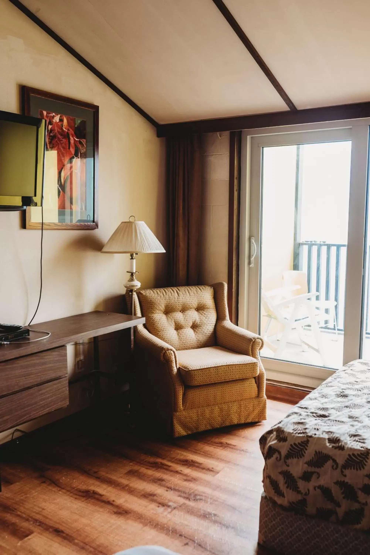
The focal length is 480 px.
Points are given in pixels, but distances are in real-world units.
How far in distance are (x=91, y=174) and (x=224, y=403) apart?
177cm

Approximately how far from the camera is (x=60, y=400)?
2.61m

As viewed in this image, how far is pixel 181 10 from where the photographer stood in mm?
2676

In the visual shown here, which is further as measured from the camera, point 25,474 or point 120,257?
point 120,257

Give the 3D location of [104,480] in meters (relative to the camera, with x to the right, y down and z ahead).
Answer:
(-0.42, 1.07, 2.57)

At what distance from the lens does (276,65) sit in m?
3.01

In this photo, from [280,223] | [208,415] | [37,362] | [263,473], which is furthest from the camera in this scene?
[280,223]

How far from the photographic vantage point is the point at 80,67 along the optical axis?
10.5 ft

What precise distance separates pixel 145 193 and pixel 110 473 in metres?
2.14

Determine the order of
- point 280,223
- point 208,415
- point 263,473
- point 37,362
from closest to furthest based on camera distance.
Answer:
1. point 263,473
2. point 37,362
3. point 208,415
4. point 280,223

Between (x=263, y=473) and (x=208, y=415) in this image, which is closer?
(x=263, y=473)

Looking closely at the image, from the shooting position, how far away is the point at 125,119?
362 cm

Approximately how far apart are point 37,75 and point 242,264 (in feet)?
6.69

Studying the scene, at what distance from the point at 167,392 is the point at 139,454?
40cm

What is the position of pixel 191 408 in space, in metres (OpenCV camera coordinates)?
(0.04, 0.83, 3.05)

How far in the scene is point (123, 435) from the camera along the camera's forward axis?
312 centimetres

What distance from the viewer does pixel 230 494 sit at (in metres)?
2.45

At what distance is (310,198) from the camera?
12.1ft

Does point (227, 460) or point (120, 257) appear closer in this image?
point (227, 460)

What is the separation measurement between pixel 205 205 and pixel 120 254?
0.88 metres

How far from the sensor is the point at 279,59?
9.70 feet

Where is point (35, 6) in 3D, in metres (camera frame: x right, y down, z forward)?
(-0.84, -1.53, 2.73)

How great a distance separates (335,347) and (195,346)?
106 centimetres
